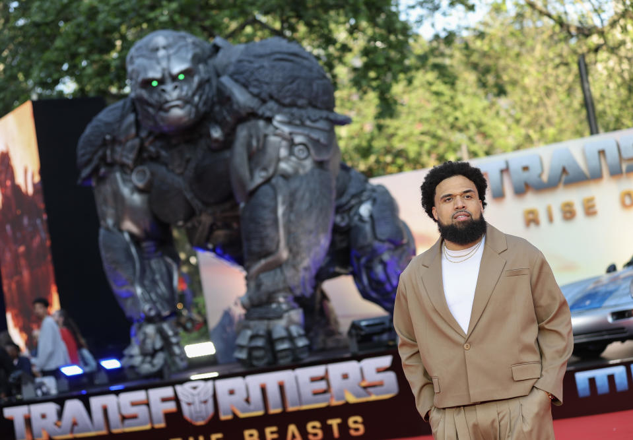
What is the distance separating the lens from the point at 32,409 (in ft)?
18.9

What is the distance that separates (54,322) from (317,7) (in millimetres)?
6292

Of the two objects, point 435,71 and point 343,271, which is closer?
point 343,271

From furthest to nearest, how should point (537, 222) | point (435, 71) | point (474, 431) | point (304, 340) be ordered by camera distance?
point (435, 71)
point (537, 222)
point (304, 340)
point (474, 431)

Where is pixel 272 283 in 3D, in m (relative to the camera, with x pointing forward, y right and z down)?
(5.65, -0.26, 0.38)

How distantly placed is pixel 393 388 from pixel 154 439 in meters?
1.47

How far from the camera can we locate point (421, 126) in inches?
800

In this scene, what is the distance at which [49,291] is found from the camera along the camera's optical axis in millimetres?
10188

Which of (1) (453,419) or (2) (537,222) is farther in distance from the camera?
(2) (537,222)

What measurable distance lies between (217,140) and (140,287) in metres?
1.19

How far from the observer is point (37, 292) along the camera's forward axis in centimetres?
1044

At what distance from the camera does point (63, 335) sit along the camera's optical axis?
891 centimetres

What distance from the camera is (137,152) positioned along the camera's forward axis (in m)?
6.01

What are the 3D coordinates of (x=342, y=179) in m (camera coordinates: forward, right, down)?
(6.27, 0.17, -0.27)

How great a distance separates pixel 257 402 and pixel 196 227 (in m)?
1.36

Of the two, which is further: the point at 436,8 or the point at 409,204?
the point at 436,8

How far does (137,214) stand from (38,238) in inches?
179

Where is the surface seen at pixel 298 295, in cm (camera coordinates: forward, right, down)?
(573, -11, 46)

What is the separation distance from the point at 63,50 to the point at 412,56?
4653mm

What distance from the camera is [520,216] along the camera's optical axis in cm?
976

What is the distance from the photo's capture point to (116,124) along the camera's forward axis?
19.9 ft

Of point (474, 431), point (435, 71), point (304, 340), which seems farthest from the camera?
point (435, 71)

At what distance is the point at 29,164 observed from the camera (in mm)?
10281
